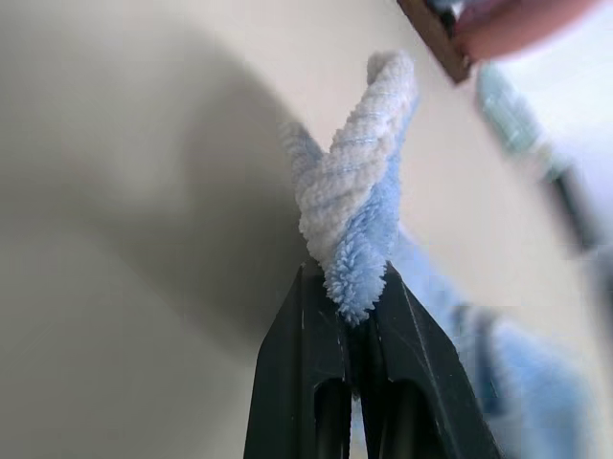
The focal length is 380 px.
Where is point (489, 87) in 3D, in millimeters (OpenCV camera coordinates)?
(261, -205, 535)

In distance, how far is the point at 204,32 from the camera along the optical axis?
0.474 feet

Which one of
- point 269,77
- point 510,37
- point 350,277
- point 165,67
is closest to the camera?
point 350,277

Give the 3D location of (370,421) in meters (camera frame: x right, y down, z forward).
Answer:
(0.011, 0.033, 0.064)

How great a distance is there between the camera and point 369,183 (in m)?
0.068

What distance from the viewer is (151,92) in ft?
0.377

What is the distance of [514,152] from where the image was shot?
0.545 metres

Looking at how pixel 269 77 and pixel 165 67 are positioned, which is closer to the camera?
pixel 165 67

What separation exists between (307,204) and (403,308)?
0.026 m

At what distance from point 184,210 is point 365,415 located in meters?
0.071

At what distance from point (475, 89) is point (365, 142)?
1.754 feet

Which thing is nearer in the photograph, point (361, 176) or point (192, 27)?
point (361, 176)

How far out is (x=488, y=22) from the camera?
15.75 inches

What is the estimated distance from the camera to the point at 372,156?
0.070 metres

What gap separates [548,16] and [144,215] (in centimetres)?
44.6

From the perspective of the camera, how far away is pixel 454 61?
426mm

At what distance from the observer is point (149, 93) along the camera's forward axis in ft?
0.374

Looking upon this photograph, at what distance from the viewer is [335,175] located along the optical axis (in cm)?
7.0

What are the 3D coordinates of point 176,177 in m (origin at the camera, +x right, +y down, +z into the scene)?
(-0.038, -0.015, 0.109)

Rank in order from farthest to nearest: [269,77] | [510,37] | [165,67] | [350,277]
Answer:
[510,37] > [269,77] > [165,67] > [350,277]

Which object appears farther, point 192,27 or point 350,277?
point 192,27

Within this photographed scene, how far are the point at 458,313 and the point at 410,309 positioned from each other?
151 millimetres
